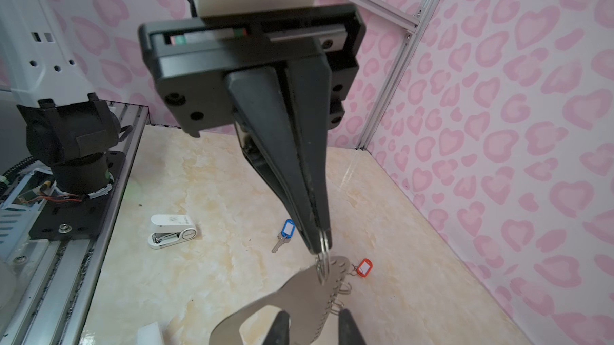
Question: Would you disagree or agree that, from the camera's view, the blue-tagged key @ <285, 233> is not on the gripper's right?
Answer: agree

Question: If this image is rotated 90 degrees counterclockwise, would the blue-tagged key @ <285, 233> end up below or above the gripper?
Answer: below

